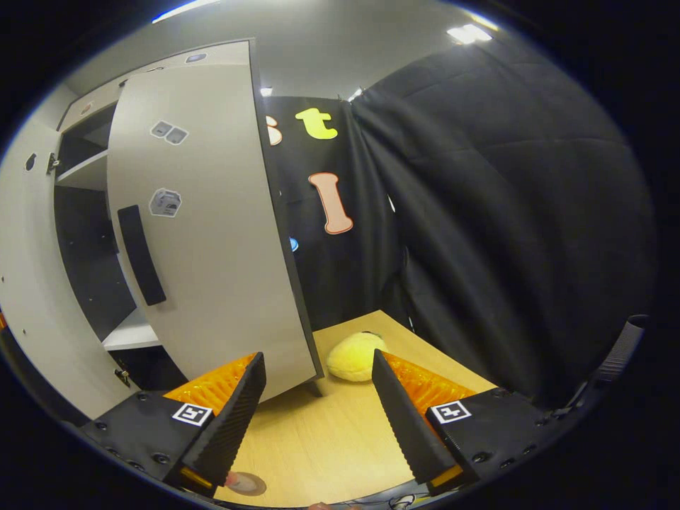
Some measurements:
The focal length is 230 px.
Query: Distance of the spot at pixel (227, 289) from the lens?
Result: It's about 31.1 cm away.
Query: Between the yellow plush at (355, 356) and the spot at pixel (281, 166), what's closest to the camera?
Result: The yellow plush at (355, 356).
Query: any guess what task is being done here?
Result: Possibly opening or closing the cabinet door
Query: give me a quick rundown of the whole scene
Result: A fisheye view over a light wood tabletop with a gripper's two orange-and-black fingers at the bottom. A pale cabinet with a partly open door and a black handle stands on the left, and a fuzzy yellow object sits on the table. Black fabric hangs behind, with colourful letter cutouts on it.
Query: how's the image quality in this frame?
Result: It's fairly sharp and well lit, but with strong fisheye distortion and dark corners.
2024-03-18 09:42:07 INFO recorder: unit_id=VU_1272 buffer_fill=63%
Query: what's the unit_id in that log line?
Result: VU_1272
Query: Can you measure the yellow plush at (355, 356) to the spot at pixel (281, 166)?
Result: Roughly 85.3 cm.
